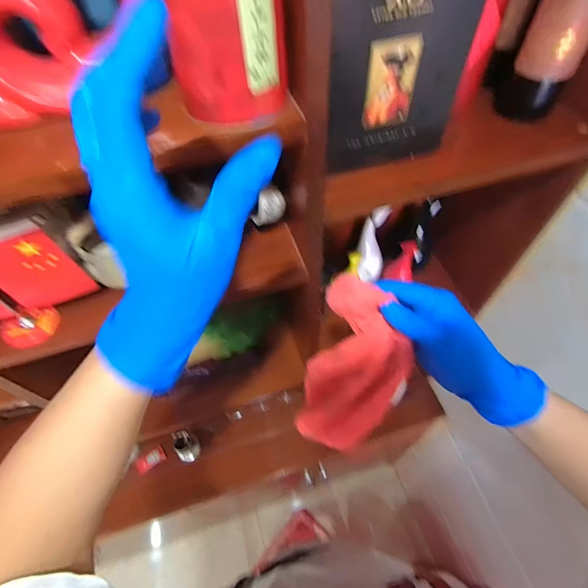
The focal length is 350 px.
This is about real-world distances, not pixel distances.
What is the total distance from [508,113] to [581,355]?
42.0cm

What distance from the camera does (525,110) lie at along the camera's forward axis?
0.460 m

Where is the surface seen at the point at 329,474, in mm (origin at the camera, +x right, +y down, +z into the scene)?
(184, 933, 1830)

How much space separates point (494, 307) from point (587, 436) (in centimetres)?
47.6

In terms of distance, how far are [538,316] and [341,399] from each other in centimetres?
51.0

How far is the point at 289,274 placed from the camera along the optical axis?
45.9cm

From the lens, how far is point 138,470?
1.006 meters

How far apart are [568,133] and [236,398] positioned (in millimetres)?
1020

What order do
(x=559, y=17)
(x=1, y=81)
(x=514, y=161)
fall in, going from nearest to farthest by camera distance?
(x=1, y=81)
(x=559, y=17)
(x=514, y=161)

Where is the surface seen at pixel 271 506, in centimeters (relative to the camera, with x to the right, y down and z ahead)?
(-11.4, 107.5, 178.6)

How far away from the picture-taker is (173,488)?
1.033 meters

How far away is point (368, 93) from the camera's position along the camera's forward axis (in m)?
0.342

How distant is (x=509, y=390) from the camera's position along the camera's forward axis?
11.46 inches

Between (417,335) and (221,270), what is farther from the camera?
(417,335)

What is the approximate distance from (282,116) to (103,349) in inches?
8.94

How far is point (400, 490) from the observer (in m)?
1.755

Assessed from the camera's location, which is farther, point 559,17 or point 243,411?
point 243,411

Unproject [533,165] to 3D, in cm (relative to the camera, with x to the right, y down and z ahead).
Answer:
(34.3, -18.4, 50.7)

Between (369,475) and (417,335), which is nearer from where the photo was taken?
(417,335)

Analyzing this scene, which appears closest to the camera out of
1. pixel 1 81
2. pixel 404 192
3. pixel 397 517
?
pixel 1 81

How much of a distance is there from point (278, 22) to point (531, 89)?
1.218 feet

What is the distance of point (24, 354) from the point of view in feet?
1.521

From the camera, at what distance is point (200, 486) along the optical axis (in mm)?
1065
